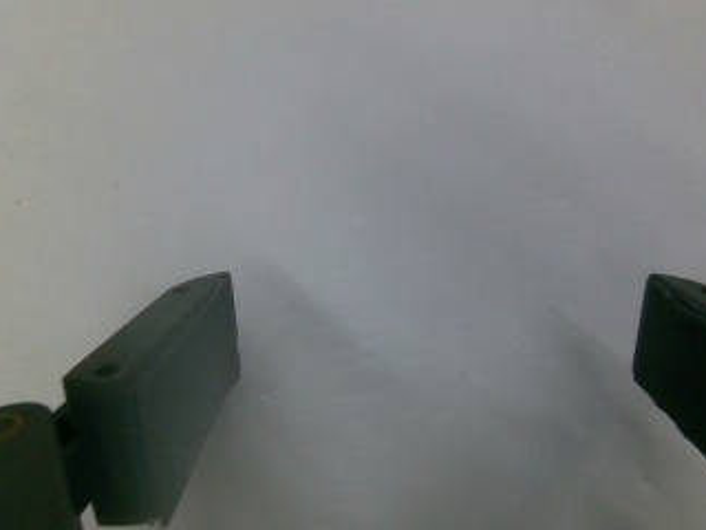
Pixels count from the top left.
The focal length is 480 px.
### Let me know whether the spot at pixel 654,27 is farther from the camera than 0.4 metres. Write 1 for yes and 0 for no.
0

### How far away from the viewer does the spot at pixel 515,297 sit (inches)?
5 inches.

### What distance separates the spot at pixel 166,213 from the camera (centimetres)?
13 centimetres.

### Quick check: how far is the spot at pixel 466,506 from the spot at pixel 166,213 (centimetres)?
11 centimetres.

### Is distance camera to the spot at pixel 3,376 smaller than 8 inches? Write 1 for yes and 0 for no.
1

